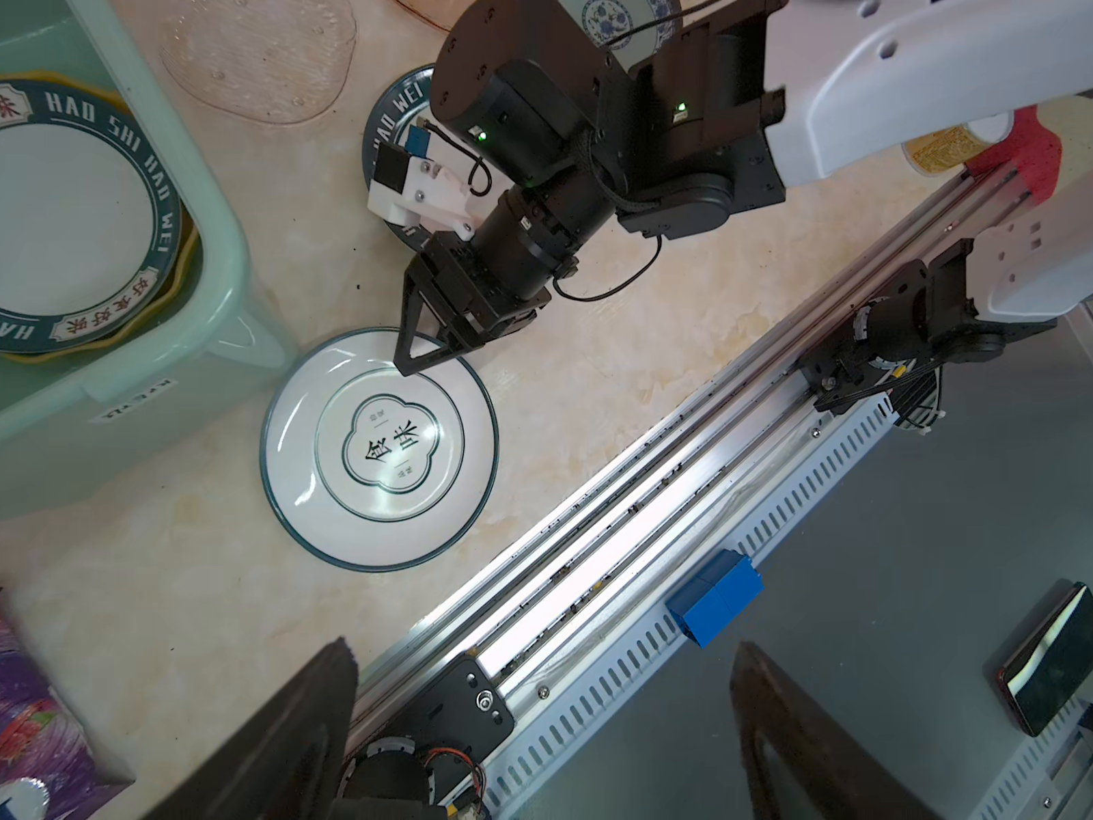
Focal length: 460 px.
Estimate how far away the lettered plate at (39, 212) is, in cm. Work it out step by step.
Physical size: about 17.9 cm
Edge pixels: (38, 79), (38, 352)
Size in the image = 352 - 79 = 273 px
Distance from the camera = focal length * physical size / size in the image = 460 * 17.9 / 273 = 30.2 cm
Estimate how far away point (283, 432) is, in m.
0.36
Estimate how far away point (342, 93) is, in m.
0.40
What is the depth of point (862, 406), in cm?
48.7
